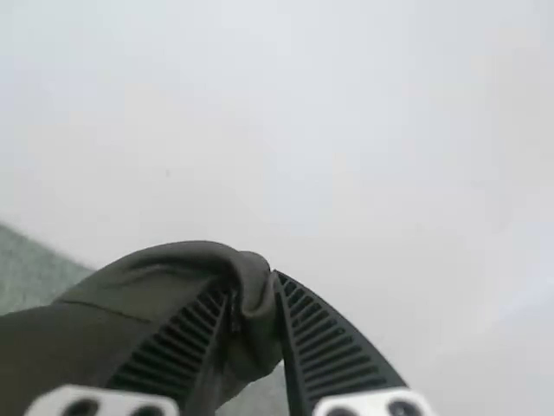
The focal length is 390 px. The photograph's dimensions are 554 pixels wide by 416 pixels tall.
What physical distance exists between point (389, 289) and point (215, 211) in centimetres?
21.9

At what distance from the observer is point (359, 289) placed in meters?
0.444

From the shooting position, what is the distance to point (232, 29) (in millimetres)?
310

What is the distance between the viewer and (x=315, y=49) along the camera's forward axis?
327mm

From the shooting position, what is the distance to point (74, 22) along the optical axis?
0.965 ft

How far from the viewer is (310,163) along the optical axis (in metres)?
0.366

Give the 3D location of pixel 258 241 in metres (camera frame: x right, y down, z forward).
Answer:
(-0.028, 0.034, 0.400)

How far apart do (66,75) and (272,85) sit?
163 mm

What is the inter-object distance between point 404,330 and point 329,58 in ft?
1.102

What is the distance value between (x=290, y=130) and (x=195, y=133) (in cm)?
8.4

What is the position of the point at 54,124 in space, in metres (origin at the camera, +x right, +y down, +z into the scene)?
(-0.190, -0.069, 0.322)

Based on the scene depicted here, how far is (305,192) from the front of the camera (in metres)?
0.380

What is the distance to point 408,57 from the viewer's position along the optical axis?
33.6cm

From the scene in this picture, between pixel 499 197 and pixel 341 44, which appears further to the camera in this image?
pixel 499 197

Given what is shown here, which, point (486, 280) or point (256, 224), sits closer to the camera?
point (256, 224)

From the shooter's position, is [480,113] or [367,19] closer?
[367,19]

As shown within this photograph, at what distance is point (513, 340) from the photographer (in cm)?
49.4
